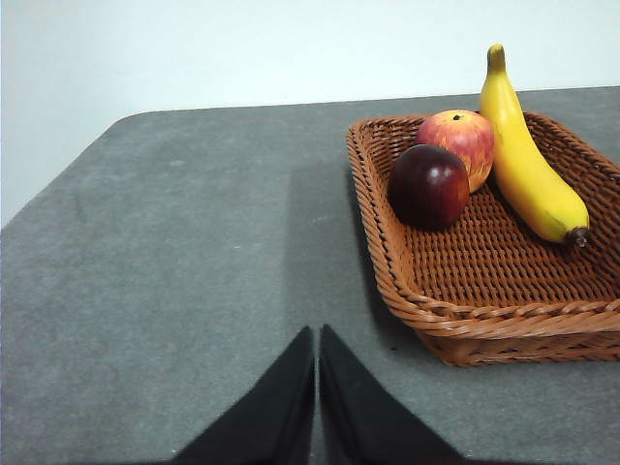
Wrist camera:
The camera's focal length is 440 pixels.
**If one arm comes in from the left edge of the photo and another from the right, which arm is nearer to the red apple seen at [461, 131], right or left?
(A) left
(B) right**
(B) right

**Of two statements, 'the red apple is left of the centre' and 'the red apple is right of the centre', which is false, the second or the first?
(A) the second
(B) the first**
(B) the first

